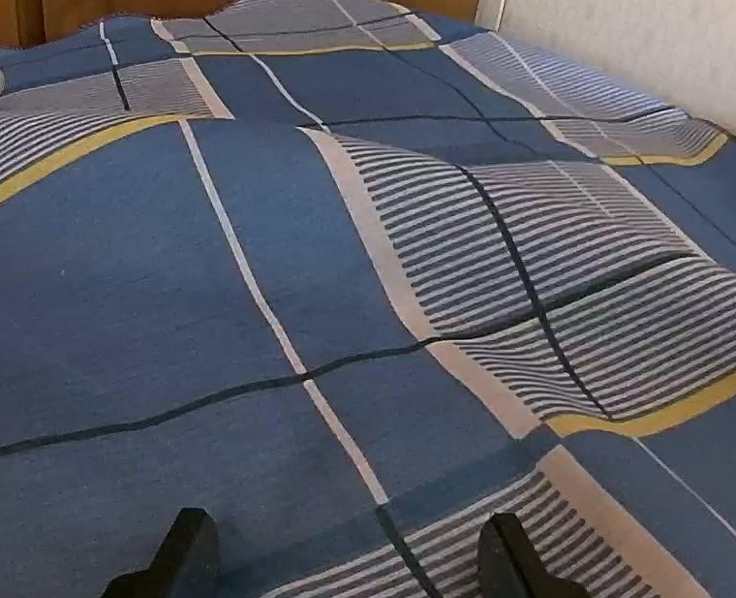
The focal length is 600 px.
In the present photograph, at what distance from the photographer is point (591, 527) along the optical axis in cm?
11.4

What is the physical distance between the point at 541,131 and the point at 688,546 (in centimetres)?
25.4

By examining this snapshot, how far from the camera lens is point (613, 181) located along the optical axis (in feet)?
0.908

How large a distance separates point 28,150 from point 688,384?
0.770ft

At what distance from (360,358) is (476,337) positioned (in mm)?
37

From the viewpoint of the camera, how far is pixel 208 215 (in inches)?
7.14

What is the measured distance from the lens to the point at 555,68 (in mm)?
380

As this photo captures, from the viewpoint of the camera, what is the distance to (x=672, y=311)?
0.172 metres

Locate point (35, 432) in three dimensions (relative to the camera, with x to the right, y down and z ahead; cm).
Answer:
(-8.1, 3.1, 12.7)

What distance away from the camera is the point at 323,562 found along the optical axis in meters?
0.114

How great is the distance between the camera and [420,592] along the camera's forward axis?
111 millimetres

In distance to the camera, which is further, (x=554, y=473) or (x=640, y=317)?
(x=640, y=317)

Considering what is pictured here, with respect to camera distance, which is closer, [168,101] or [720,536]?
[720,536]

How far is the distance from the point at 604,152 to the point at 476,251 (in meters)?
0.171

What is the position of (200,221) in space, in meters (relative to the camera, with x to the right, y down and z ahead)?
(-0.052, -0.025, 0.181)

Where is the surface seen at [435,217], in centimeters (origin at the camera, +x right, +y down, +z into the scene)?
(2.1, -2.5, 18.2)

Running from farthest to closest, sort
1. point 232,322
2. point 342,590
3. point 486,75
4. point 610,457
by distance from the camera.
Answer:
point 486,75 > point 232,322 > point 610,457 > point 342,590

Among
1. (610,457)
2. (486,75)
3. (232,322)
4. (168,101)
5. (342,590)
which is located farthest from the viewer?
(486,75)

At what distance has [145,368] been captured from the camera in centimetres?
14.8

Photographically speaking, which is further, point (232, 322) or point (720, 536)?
point (232, 322)

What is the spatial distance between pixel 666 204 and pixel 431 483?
217 mm

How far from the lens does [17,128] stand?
187 millimetres

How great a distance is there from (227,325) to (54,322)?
0.052 m
